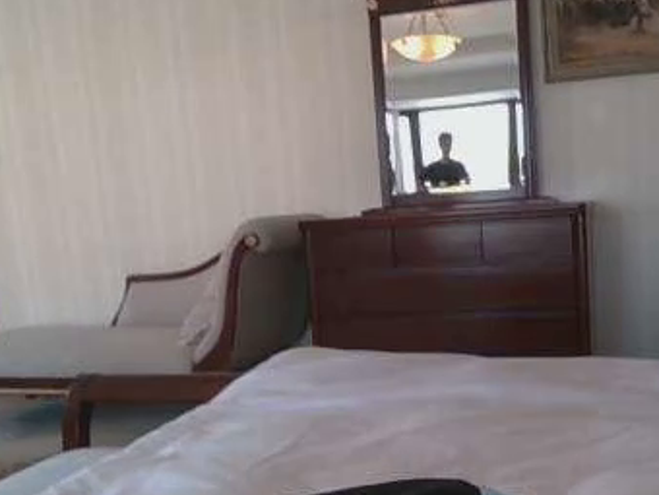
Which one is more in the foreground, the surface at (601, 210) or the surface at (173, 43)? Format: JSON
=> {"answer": "surface at (601, 210)"}
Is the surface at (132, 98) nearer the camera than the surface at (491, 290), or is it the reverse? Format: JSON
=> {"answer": "surface at (491, 290)"}
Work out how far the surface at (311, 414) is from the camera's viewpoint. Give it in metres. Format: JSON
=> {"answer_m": 1.13}
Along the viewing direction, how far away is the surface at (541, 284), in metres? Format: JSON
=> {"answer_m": 2.87}
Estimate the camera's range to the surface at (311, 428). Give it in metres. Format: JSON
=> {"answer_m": 1.06}
